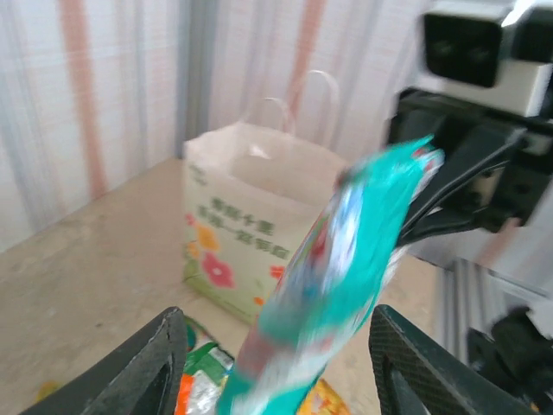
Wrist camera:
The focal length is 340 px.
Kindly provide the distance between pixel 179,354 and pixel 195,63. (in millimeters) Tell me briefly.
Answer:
About 815 mm, straight-line.
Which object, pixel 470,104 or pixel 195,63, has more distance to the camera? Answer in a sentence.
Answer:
Pixel 195,63 is farther.
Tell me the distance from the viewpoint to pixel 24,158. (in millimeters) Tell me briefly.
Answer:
530 mm.
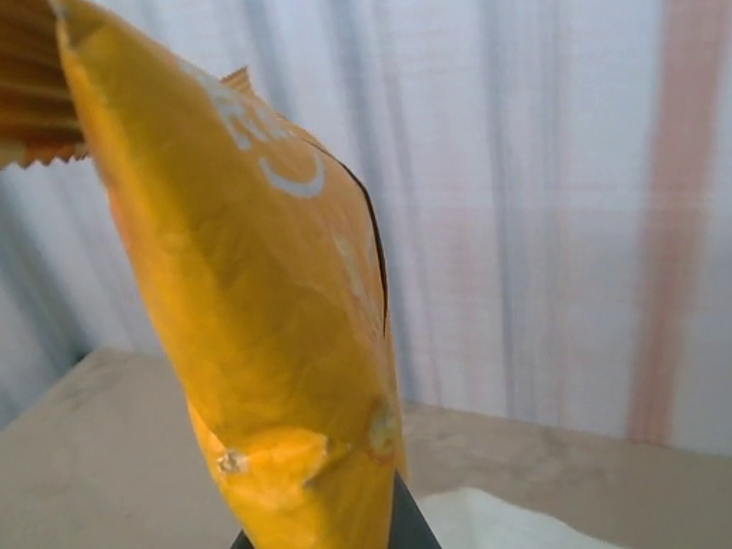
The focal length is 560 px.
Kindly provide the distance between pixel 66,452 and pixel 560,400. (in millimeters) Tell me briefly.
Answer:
About 658 mm, straight-line.
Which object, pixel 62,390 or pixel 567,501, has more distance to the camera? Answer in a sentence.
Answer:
Pixel 62,390 is farther.
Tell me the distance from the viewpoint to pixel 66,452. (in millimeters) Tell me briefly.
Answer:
749 mm.
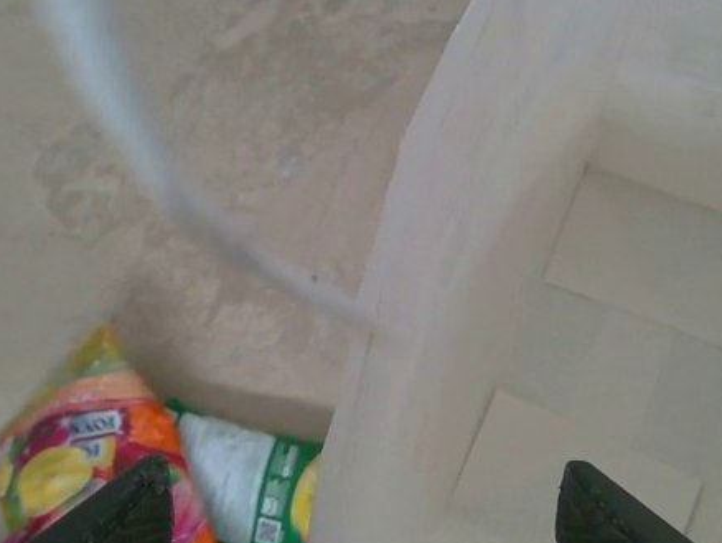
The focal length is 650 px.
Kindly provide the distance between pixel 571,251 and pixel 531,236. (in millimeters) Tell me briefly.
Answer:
About 23 mm, straight-line.
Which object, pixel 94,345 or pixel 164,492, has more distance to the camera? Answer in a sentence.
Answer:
Pixel 94,345 is farther.
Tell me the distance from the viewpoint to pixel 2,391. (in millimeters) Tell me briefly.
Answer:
403 mm.
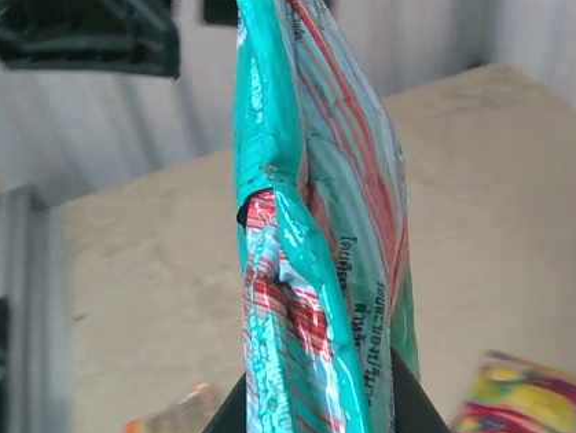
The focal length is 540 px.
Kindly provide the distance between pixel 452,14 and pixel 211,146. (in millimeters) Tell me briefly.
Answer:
About 440 mm, straight-line.
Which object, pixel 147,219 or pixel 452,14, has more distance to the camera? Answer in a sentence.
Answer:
Pixel 452,14 is farther.
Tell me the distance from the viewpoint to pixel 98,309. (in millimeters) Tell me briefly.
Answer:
601 mm.
